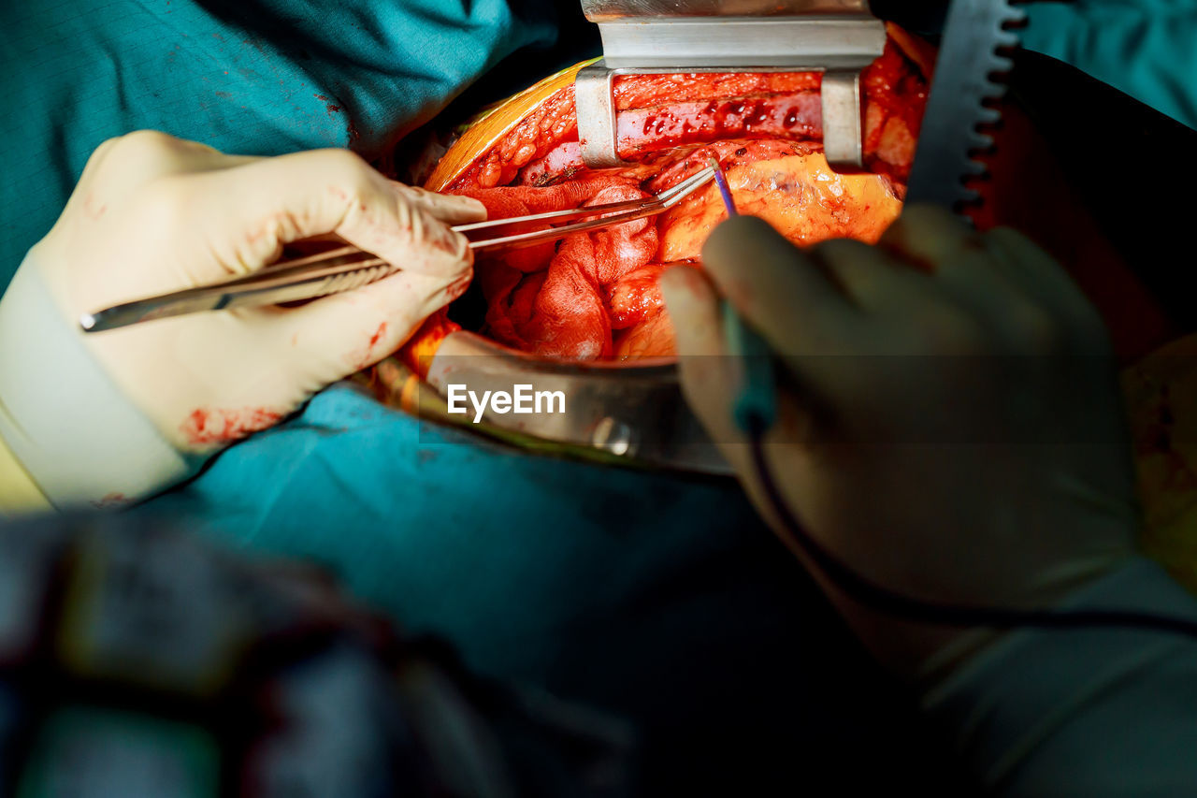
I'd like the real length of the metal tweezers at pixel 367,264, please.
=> about 204 millimetres
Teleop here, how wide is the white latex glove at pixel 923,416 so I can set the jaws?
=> about 98 millimetres
